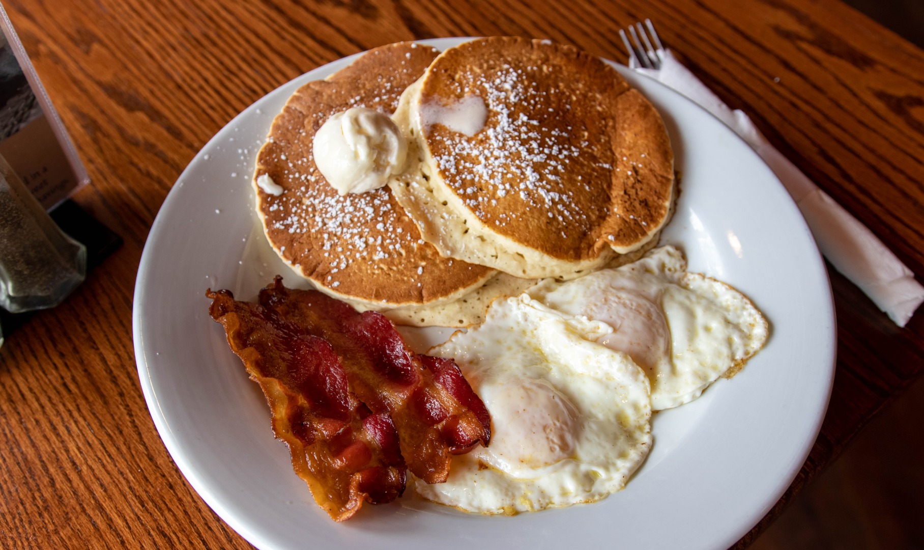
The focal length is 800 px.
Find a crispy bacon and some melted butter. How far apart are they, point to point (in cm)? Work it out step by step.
Crispy bacon: pixel (393, 378), depth ≈ 32.7 cm
Melted butter: pixel (457, 114), depth ≈ 36.8 cm
Difference in the image plane ≈ 11.9 cm
Depth difference = 36.8 - 32.7 = 4.1 cm
Straight-line distance = √(difference in the image plane² + depth difference²) = √(11.9² + 4.1²) = 12.6 cm
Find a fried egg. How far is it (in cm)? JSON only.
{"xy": [665, 322], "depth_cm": 34.4}
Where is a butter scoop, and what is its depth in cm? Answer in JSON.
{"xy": [358, 149], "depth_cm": 33.9}
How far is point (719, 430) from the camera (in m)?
0.317
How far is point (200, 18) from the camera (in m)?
0.484
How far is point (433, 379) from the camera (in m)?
0.319
